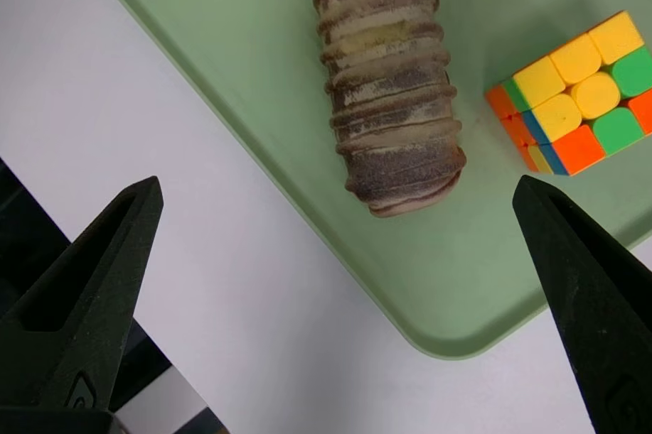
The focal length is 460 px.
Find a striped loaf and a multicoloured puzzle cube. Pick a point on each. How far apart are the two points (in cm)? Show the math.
Striped loaf: at (389, 88), depth: about 23.5 cm
Multicoloured puzzle cube: at (579, 106), depth: about 21.1 cm
Offset in the image plane: about 8.4 cm
Depth offset = 23.5 - 21.1 = 2.4 cm
Total distance = sqrt(offset in the image plane^2 + depth offset^2) = sqrt(8.4^2 + 2.4^2) = 8.7 cm
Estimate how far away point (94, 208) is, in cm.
31.8
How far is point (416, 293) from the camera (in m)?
0.288
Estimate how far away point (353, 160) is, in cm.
25.5
